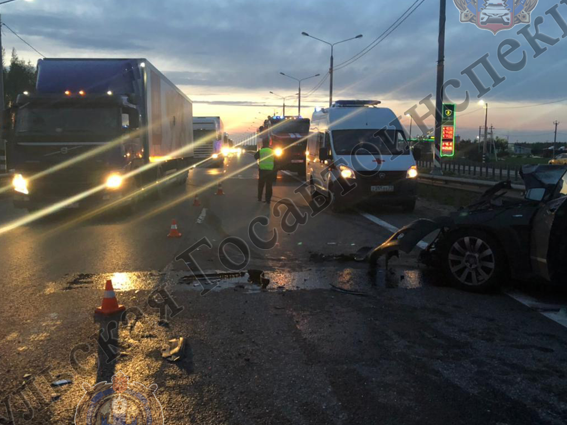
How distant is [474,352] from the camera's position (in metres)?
4.18

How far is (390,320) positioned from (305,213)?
26.5 ft

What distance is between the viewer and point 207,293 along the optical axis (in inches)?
233

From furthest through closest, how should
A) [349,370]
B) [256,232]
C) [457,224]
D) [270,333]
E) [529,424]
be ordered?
1. [256,232]
2. [457,224]
3. [270,333]
4. [349,370]
5. [529,424]

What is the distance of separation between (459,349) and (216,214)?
908 cm

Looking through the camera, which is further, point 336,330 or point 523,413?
point 336,330

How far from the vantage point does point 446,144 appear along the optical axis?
18.8m

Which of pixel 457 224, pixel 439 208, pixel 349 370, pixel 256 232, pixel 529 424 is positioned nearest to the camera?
pixel 529 424

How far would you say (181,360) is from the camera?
13.3ft

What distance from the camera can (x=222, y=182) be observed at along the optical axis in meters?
24.2

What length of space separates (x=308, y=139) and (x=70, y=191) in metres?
8.05

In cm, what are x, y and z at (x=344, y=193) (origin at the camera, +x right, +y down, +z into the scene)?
(141, -44, 1256)

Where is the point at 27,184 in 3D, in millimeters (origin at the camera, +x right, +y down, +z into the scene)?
(-5415, -584, 11618)

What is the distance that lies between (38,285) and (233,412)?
13.1 ft

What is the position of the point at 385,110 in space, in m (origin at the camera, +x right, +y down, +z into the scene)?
(2.63, -2.63, 13.99)

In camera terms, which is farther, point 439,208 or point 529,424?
point 439,208

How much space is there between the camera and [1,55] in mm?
22885

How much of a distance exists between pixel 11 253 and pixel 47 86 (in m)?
5.99

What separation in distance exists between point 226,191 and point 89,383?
51.5ft

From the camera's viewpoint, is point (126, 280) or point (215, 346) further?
point (126, 280)

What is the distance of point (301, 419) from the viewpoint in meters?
3.17

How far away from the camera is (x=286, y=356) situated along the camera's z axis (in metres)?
4.12

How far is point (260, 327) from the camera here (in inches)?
189
